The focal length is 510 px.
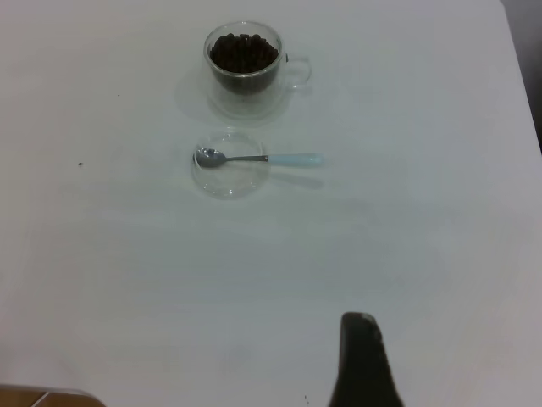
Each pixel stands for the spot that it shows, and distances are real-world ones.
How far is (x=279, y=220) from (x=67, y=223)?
0.713ft

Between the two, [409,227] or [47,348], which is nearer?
[47,348]

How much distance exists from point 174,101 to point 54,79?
15.3 cm

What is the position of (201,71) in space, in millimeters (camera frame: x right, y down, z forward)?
(-81, -169, 639)

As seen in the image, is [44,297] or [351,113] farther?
[351,113]

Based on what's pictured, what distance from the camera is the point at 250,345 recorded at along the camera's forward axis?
18.36 inches

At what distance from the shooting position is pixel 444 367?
1.488ft

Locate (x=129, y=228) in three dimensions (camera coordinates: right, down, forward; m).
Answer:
(-0.140, 0.021, 0.529)

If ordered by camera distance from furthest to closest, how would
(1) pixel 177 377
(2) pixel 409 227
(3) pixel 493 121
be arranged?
(3) pixel 493 121
(2) pixel 409 227
(1) pixel 177 377

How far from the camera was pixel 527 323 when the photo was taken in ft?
1.55

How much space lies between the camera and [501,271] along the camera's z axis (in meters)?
0.50

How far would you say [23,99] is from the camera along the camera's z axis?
0.62m

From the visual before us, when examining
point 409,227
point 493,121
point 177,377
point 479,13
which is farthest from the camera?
point 479,13

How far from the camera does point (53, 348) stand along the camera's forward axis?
0.47m

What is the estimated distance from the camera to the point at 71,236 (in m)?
0.52

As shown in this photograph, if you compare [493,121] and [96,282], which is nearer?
[96,282]

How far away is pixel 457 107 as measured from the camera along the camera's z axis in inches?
23.73

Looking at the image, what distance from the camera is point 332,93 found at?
24.30 inches

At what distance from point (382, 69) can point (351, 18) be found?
0.10 meters

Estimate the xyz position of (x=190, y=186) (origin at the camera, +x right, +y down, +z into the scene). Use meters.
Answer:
(-0.082, -0.023, 0.554)

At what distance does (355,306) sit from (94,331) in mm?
241

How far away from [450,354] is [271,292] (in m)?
0.17

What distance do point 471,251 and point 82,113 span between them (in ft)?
1.49
